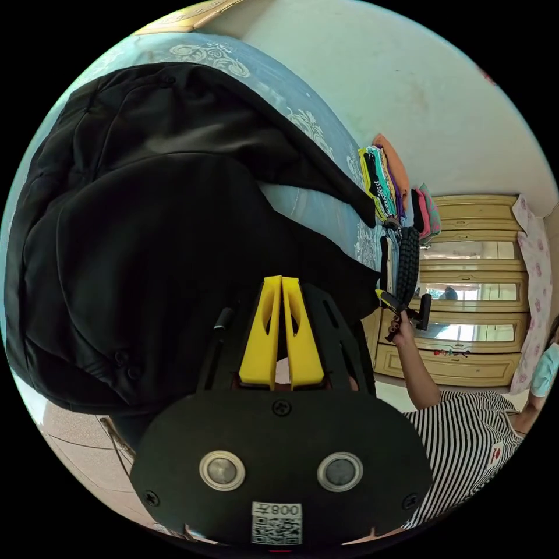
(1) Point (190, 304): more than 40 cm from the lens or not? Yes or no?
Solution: No.
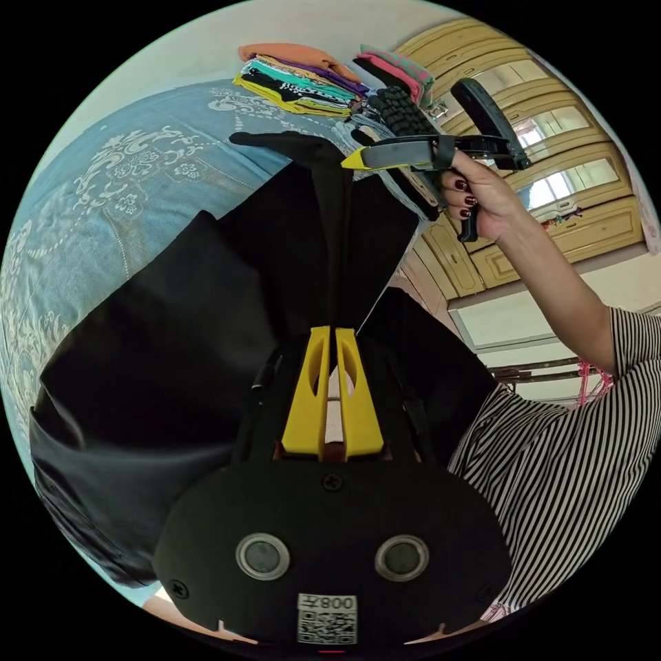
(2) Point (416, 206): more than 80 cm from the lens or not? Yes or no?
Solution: No.
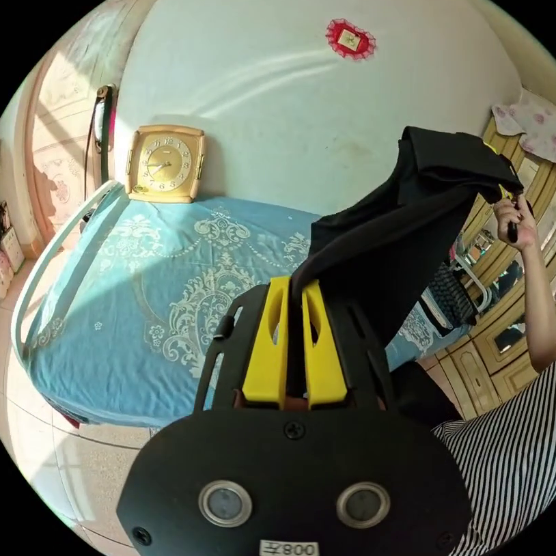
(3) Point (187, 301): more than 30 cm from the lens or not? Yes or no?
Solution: Yes.
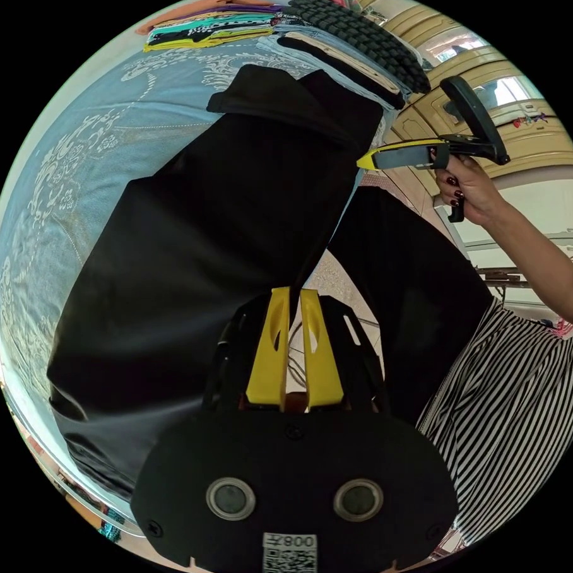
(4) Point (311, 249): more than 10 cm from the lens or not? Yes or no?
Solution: Yes.
